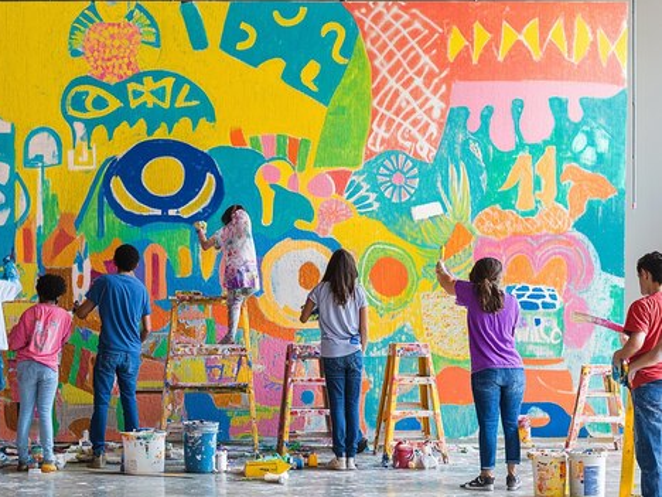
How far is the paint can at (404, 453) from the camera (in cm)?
936.7
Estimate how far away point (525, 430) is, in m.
10.73
